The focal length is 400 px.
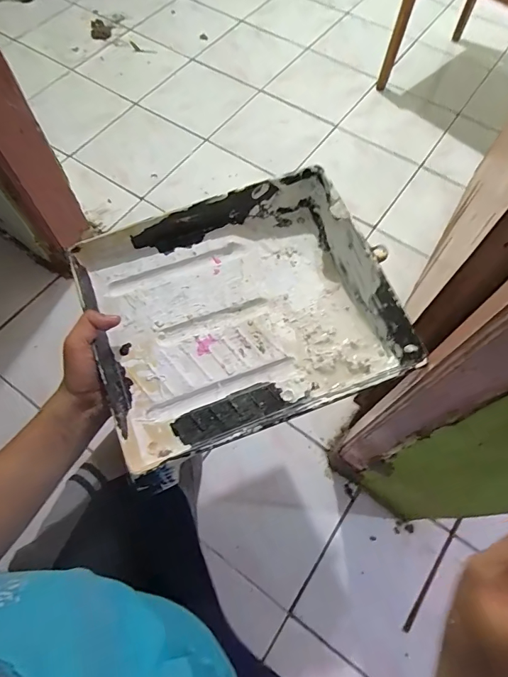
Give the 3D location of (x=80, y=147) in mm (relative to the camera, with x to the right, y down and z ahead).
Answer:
(-625, -689, 1447)

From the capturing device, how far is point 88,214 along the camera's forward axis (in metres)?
1.21

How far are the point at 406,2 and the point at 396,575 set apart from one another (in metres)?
1.52

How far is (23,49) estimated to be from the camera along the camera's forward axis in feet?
6.34

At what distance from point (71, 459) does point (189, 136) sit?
1.23 meters

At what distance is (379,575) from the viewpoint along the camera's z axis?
78.1 centimetres

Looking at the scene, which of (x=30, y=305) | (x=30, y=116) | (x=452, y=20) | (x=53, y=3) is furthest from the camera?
(x=53, y=3)

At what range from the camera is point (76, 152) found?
144.8cm

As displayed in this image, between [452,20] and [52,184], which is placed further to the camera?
[452,20]

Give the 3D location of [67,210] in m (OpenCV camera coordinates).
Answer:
(-0.504, -0.346, 1.086)

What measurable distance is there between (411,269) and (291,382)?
2.428 feet

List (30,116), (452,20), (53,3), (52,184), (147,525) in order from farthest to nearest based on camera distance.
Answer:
(53,3) → (452,20) → (52,184) → (30,116) → (147,525)

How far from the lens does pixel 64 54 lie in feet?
5.97

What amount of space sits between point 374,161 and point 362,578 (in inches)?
46.91

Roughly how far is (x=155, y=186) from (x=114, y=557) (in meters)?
1.08

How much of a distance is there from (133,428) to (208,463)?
0.47 metres

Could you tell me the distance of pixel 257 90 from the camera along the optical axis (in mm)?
1449

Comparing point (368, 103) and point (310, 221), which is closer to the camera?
point (310, 221)

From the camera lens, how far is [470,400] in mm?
380

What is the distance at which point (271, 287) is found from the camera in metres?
0.53

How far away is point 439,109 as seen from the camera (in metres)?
1.58

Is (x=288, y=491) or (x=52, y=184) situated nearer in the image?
(x=288, y=491)

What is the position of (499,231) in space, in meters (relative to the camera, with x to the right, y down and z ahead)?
(0.224, -0.097, 0.367)
